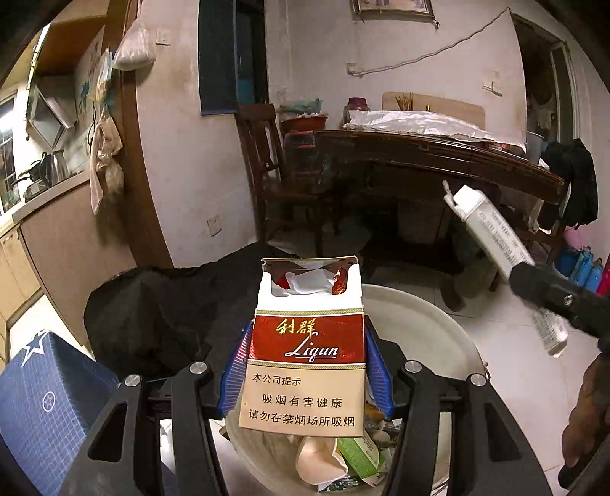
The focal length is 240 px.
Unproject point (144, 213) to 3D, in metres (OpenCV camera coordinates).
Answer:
(-0.633, -0.179, 0.757)

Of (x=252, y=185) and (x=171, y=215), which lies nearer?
(x=171, y=215)

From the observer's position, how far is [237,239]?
4.379 feet

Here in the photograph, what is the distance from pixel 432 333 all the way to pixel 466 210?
177mm

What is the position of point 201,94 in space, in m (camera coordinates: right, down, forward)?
(-0.487, -0.774, 0.821)

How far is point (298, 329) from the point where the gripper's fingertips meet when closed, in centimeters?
2.2

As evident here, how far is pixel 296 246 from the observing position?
1.53 metres

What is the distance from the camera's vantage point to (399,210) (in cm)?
96.6

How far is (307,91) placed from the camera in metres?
1.47

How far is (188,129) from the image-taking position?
32.56 inches

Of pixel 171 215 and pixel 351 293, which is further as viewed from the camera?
pixel 171 215

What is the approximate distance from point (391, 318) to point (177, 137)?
101.3 cm

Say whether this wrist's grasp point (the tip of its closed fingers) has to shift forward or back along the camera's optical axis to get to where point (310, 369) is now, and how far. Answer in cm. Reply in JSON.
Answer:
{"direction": "back", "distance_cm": 3.6}

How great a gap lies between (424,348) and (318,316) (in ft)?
0.69

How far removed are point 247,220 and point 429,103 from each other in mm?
1438

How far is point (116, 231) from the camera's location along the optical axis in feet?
2.77

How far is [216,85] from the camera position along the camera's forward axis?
3.028ft

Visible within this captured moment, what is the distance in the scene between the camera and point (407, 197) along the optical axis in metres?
0.68

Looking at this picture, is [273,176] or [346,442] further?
[273,176]

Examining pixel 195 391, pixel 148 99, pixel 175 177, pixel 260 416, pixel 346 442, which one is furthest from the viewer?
pixel 175 177

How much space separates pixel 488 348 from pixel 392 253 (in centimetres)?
64.5

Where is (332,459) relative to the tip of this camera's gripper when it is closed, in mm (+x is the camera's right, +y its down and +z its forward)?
(32, 191, 62)

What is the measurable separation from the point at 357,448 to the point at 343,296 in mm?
247

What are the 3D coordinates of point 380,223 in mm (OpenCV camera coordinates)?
(438, -210, 1302)

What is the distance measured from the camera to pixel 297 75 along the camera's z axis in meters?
1.43

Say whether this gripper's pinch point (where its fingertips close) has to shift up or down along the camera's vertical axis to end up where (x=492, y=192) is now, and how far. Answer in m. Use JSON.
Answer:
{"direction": "up", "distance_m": 0.240}

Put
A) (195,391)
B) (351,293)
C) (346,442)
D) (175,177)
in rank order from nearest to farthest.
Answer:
(195,391) < (351,293) < (346,442) < (175,177)
